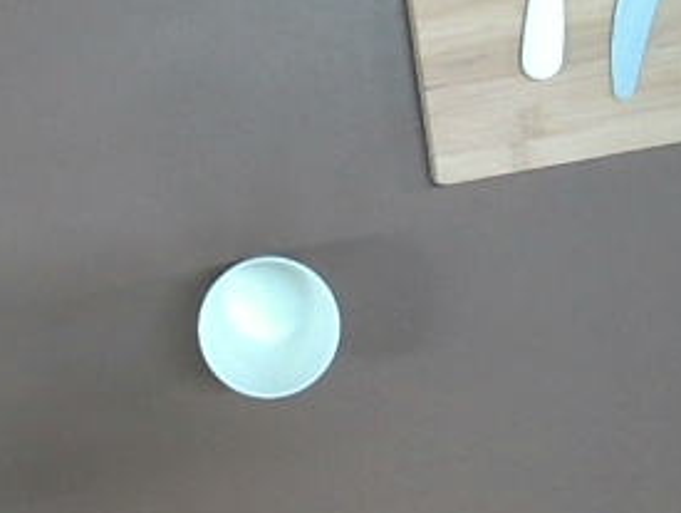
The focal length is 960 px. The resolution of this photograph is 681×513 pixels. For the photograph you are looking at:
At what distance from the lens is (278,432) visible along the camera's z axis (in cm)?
60.6

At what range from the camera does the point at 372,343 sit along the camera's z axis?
0.603 meters

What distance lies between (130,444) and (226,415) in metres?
0.065

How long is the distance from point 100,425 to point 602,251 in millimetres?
329

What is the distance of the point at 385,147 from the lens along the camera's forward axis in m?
0.586

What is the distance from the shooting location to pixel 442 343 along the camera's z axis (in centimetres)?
60.7

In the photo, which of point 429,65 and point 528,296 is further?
point 528,296

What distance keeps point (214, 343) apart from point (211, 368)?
2.1cm

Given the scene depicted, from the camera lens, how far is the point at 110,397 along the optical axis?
59.2cm

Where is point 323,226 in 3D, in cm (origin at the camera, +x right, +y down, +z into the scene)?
(-1.2, -1.7, 59.0)

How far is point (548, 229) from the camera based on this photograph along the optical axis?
60.2cm

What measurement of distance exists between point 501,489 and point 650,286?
15.6 cm

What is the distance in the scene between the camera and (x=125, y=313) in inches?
23.05

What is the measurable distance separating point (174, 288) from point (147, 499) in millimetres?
141

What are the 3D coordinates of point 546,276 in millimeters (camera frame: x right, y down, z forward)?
(123, 14, 606)

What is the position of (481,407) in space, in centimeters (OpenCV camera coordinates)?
(8.8, 9.7, 61.5)

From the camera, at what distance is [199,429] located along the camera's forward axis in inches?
23.63

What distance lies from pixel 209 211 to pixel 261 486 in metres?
0.180

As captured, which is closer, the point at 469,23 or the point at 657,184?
the point at 469,23

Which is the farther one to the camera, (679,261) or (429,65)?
(679,261)

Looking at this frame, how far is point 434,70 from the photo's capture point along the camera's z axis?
22.39 inches
